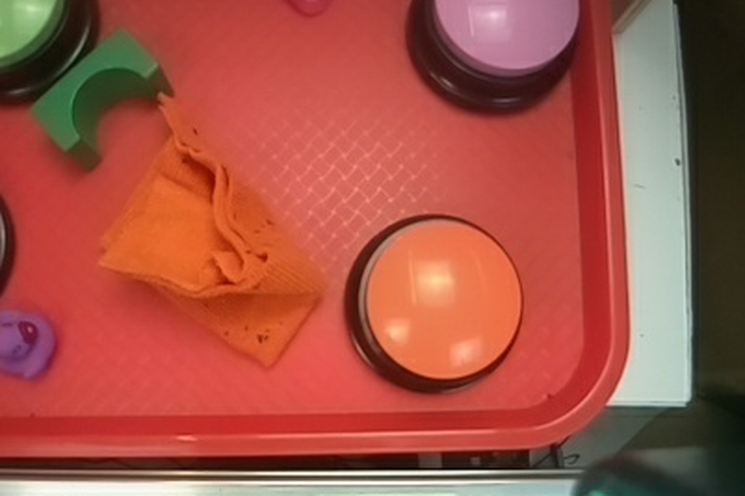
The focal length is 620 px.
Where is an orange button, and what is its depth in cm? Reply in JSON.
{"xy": [439, 283], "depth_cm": 26.9}
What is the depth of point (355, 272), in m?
0.284
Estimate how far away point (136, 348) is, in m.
0.288
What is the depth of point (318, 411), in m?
0.292
